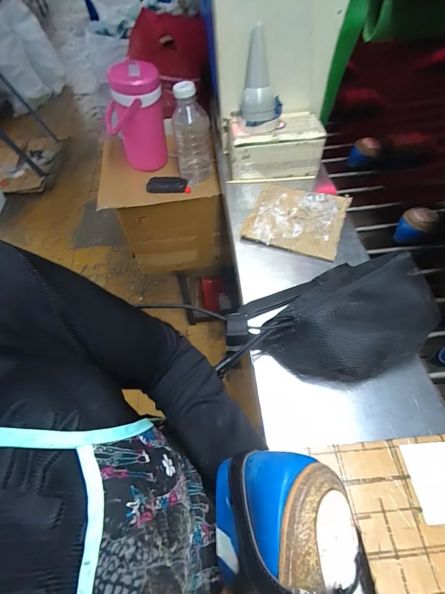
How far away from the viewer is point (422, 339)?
0.399m

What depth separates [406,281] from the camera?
42.0 centimetres

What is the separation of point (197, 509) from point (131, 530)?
12.5cm

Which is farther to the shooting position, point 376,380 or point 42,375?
point 376,380

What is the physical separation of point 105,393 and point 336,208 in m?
0.566

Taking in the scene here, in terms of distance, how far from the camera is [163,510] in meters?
0.190

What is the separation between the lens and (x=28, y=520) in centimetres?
13.6

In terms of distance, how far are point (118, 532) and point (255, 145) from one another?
2.140ft

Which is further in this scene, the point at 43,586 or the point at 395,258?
the point at 395,258

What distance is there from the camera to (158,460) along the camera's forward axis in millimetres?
215

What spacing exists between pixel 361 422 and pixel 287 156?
0.528 meters

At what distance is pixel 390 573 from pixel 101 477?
1.054 ft

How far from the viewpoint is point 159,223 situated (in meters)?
0.855

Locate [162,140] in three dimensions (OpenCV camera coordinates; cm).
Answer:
(-17.3, -45.0, 87.8)

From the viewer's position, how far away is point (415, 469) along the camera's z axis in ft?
1.143

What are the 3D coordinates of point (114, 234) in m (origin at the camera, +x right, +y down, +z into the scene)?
(-0.642, -0.375, 1.814)

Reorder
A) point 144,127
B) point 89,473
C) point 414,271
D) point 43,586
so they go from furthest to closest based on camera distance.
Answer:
point 144,127 > point 414,271 > point 89,473 > point 43,586

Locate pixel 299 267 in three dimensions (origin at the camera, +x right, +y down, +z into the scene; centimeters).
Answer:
(13.6, -5.2, 53.8)

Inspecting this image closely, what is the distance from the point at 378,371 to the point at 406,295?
11.0 cm

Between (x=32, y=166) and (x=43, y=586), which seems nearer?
(x=43, y=586)

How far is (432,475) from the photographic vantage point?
34.4 centimetres

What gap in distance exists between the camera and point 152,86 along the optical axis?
69.6 centimetres

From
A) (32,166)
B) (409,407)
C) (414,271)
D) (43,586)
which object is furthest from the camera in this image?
(32,166)
